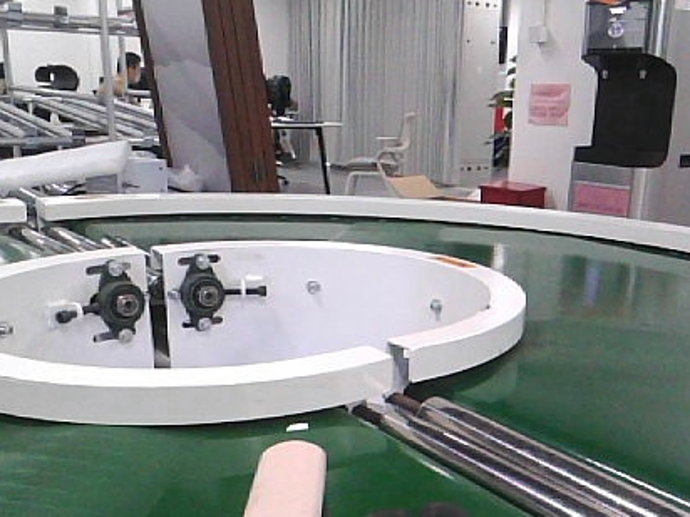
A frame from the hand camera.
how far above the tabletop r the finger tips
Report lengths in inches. The tips are 7.6 inches up.
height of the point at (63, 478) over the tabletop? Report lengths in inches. It's 0.0 inches up.
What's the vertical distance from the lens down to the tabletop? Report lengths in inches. It's 10.2 inches up.
